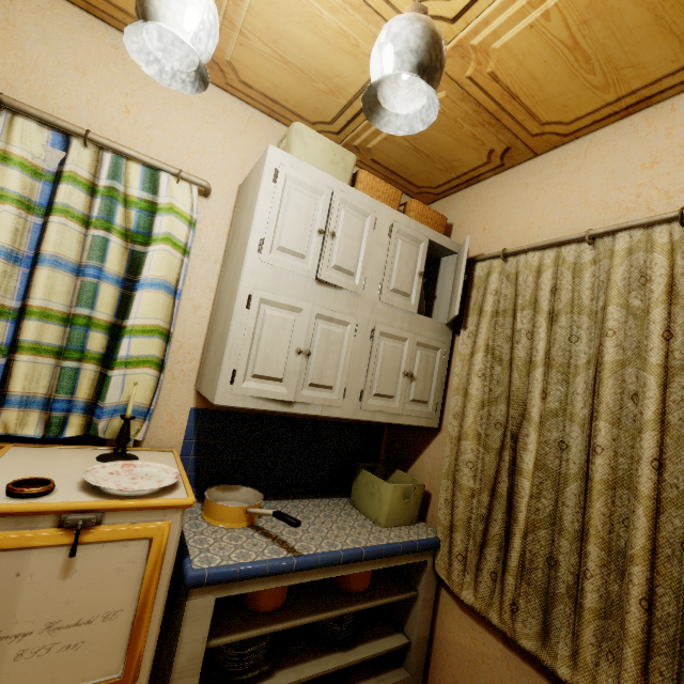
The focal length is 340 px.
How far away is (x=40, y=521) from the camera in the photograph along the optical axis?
38.1 inches

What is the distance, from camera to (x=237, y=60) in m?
1.61

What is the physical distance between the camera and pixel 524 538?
1387 mm

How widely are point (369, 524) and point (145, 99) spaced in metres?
2.38

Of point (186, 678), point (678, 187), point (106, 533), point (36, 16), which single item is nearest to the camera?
point (106, 533)

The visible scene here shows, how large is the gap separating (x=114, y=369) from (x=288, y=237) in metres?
0.94

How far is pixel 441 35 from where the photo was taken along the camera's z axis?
2.78 ft

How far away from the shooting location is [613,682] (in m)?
1.13

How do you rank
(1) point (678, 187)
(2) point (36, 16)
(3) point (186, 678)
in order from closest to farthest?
(3) point (186, 678), (1) point (678, 187), (2) point (36, 16)

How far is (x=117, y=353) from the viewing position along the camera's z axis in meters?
1.49

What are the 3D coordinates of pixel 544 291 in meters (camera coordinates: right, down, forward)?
(0.94, -0.24, 1.59)

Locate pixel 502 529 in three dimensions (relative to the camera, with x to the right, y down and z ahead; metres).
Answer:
(0.74, 0.86, 1.57)

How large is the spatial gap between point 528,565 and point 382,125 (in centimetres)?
170

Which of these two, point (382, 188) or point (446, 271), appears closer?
point (382, 188)

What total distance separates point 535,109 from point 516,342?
1.08 meters

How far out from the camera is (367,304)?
5.70 feet

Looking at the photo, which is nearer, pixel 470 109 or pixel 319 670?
pixel 319 670

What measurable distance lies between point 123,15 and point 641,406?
8.58 ft

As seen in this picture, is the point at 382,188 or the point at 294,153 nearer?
the point at 294,153

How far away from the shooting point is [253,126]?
190 cm

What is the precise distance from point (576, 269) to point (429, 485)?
139 centimetres

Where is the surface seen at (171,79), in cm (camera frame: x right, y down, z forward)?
(-48, -74, 97)

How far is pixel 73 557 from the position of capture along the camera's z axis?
0.97 metres
